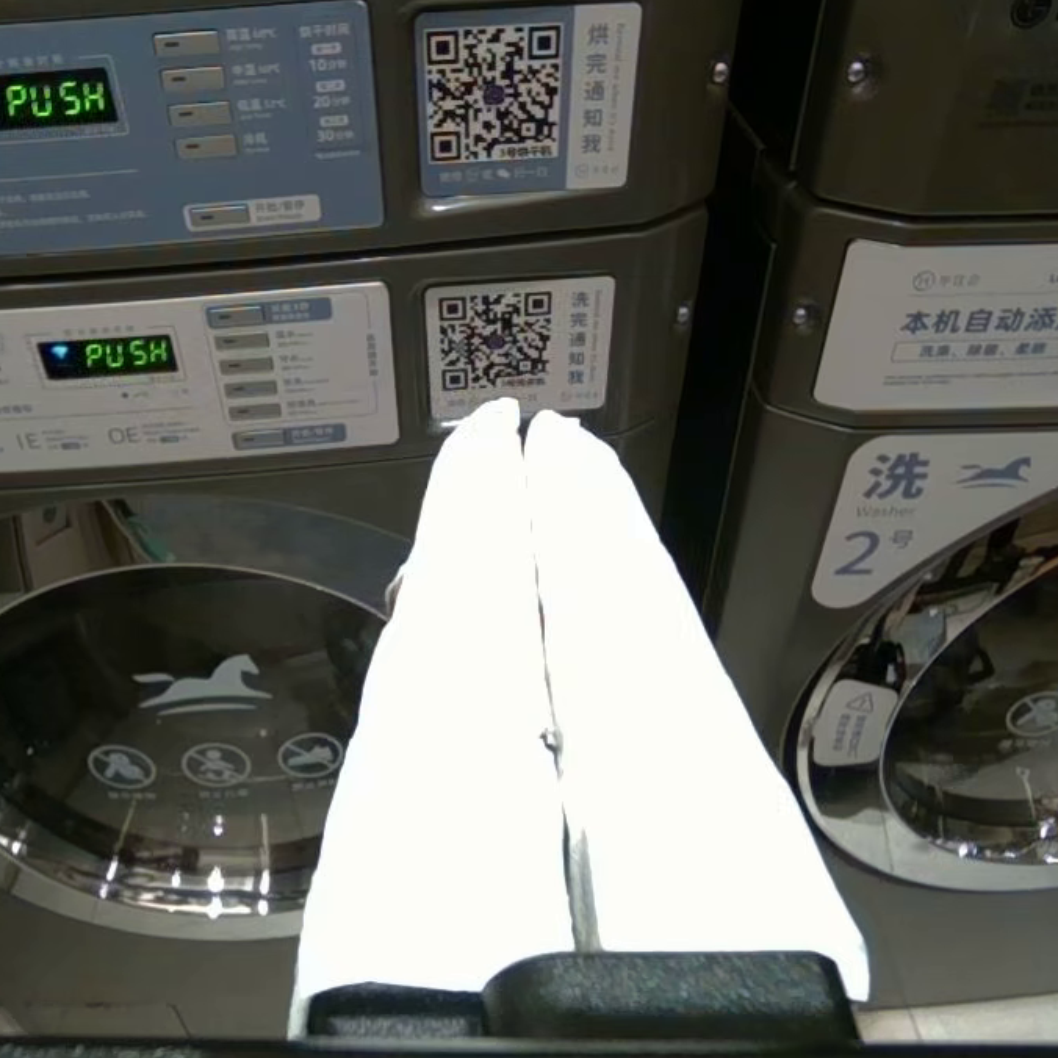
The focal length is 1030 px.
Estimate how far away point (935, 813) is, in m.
0.905
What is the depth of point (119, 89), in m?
0.454
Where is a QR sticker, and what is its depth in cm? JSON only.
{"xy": [493, 64], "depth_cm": 46.4}
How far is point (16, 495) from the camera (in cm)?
61.0
